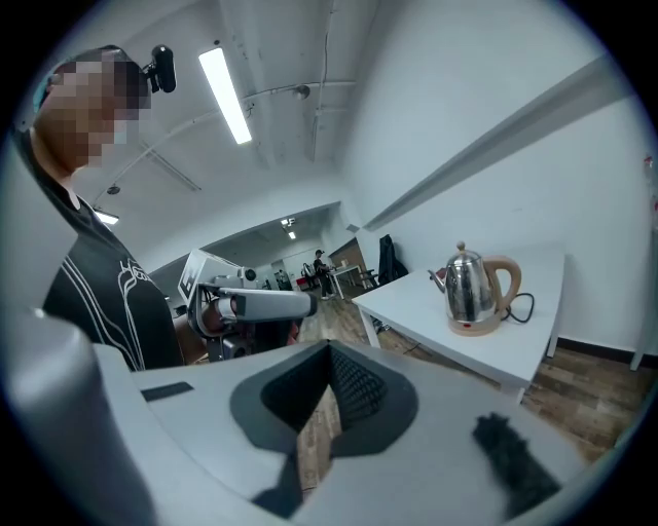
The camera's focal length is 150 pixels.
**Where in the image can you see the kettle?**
x=473, y=290

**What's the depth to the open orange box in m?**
I can't spot any open orange box.

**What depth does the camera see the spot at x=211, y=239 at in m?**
approx. 2.52 meters

